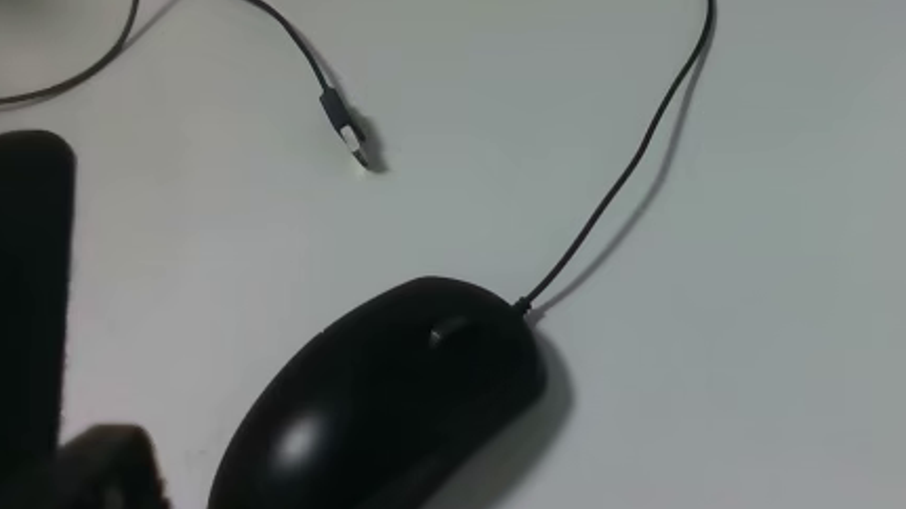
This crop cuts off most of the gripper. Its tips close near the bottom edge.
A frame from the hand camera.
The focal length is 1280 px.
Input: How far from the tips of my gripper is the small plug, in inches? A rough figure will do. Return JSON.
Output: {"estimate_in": 15}
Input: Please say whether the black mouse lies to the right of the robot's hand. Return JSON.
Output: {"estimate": false}
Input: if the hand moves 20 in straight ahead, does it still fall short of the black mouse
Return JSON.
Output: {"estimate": false}
